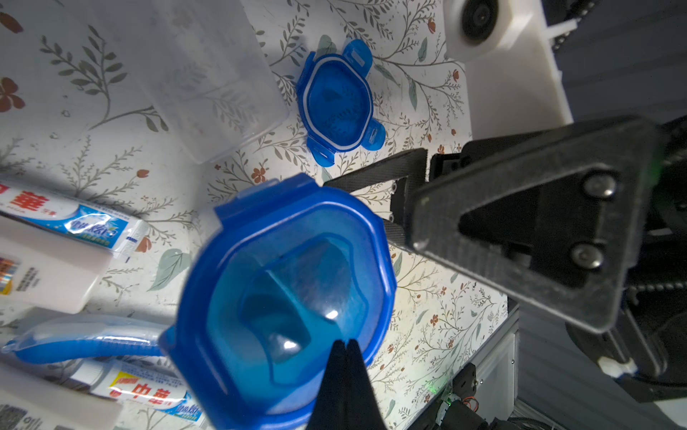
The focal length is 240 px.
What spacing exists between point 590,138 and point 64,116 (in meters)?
0.251

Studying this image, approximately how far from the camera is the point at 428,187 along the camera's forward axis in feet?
0.202

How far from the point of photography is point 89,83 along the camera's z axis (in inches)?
5.89

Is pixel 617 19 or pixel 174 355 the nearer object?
pixel 174 355

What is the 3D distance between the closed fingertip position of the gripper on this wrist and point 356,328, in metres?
0.012

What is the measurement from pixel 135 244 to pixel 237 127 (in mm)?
108

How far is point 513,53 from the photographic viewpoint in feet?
0.343

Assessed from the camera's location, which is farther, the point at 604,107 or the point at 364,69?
the point at 604,107

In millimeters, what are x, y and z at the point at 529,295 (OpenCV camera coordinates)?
(56, 22, 72)

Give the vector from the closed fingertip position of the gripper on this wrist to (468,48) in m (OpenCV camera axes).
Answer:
(0.060, -0.125, 0.019)

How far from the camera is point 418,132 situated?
12.61 inches

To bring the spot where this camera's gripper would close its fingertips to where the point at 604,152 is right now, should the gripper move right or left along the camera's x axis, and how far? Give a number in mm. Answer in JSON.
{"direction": "right", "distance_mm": 71}

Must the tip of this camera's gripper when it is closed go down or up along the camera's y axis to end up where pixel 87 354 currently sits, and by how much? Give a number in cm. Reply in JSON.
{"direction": "down", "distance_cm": 3.4}

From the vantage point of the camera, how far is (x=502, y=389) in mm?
587

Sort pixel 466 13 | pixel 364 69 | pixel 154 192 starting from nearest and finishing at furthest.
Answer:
1. pixel 466 13
2. pixel 154 192
3. pixel 364 69

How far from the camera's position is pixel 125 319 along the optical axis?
0.549 ft

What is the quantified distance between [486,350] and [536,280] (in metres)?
0.567

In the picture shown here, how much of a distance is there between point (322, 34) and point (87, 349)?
0.962ft

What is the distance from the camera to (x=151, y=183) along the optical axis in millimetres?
172

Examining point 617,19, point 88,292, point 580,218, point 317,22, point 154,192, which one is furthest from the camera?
point 617,19

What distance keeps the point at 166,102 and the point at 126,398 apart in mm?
196

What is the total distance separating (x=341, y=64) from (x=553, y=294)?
0.239 metres

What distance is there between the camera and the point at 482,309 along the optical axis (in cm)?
48.0

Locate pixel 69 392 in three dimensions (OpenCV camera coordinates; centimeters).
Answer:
(-17.4, 10.5, 15.2)

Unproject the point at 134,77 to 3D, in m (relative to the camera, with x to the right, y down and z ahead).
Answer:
(-0.139, -0.086, 0.160)

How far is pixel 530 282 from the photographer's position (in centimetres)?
7.1
